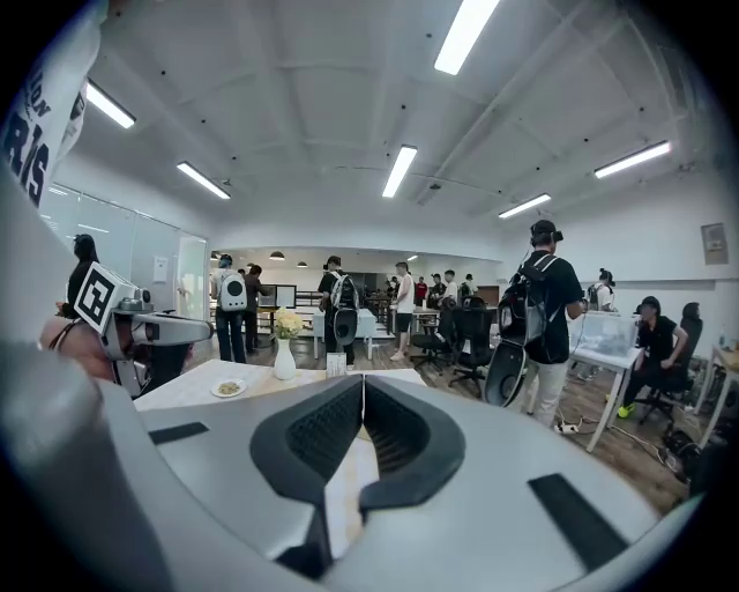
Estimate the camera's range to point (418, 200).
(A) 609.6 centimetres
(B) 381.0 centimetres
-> B
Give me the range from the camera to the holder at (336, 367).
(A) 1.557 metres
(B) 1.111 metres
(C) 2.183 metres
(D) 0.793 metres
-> D
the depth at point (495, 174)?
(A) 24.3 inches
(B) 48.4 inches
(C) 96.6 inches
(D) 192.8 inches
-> C
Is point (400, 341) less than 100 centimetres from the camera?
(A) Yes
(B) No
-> B
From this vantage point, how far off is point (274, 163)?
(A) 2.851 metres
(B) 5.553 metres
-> A
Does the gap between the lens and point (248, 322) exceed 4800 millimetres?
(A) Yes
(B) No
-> B
